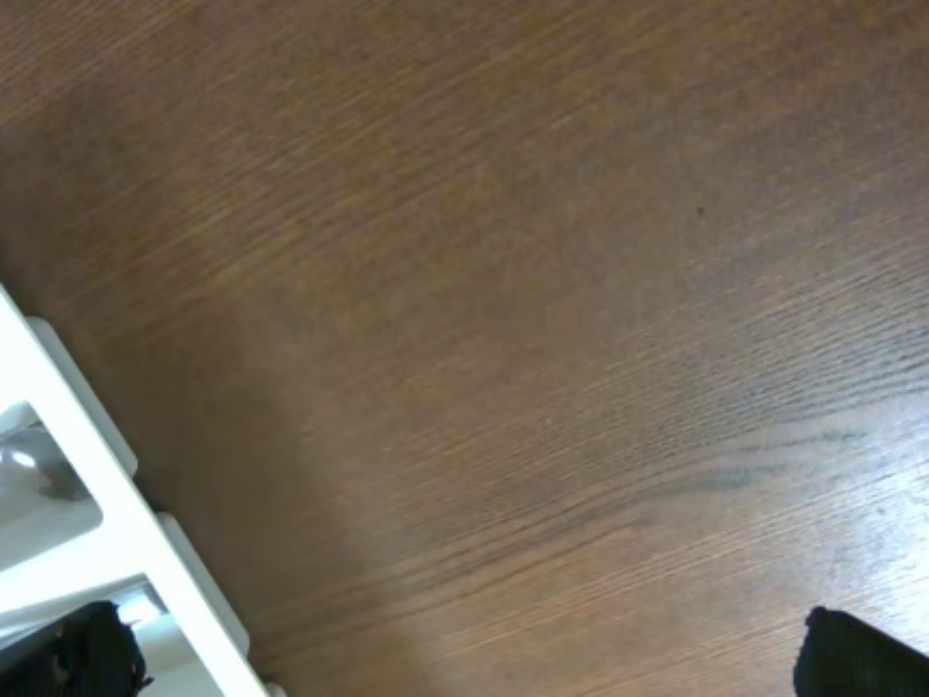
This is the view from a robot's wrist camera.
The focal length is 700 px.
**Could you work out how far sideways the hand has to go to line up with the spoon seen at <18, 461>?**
222 mm left

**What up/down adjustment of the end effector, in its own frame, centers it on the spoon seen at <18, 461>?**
107 mm down

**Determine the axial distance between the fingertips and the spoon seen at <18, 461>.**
~224 mm

